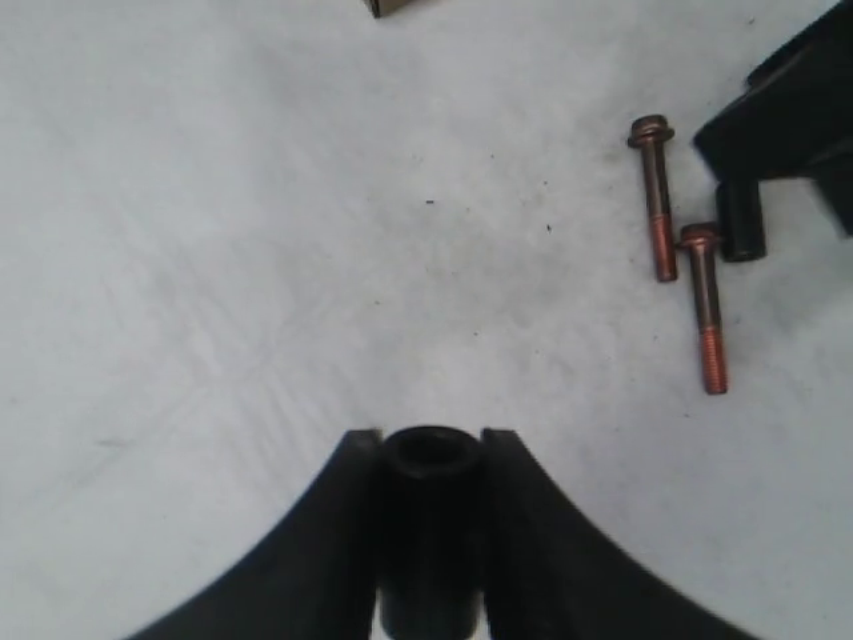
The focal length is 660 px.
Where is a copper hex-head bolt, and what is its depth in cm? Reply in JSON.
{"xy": [649, 132], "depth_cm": 29.3}
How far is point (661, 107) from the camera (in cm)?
31.1
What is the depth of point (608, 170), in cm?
30.5
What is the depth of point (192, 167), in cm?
30.0
